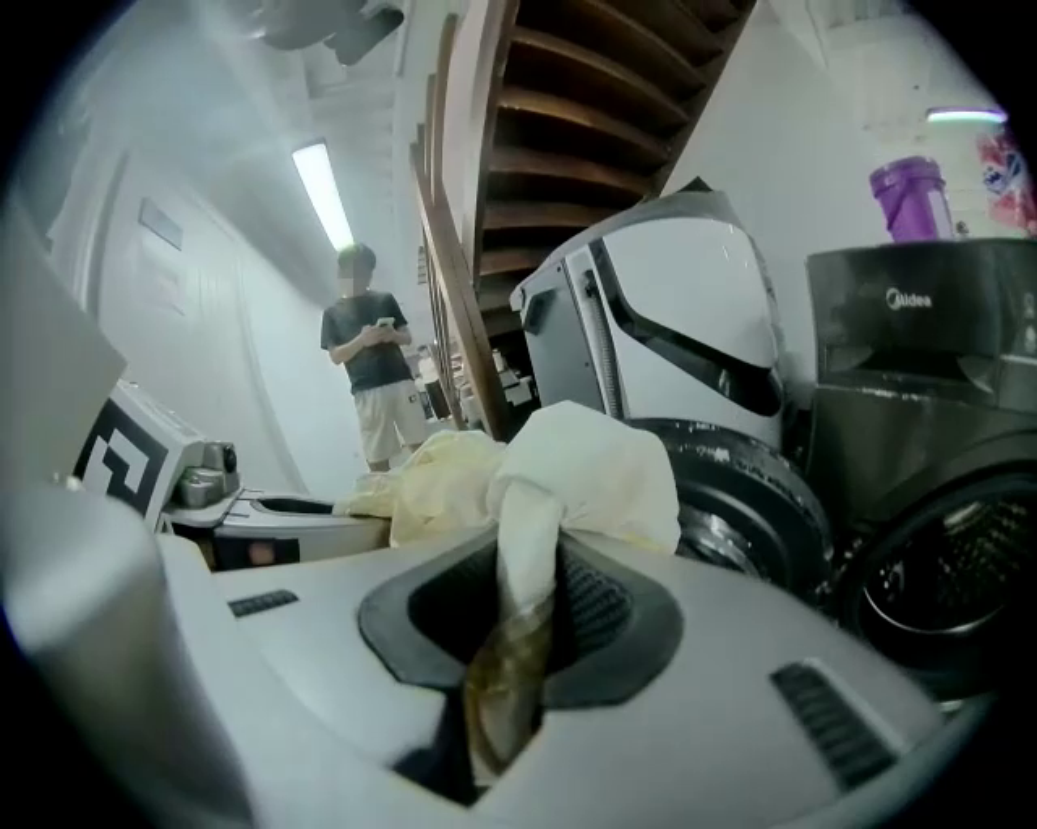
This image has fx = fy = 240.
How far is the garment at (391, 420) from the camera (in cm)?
133.3
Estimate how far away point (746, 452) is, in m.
0.185
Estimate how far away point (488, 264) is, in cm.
126.0
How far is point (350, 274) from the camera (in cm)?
107.6
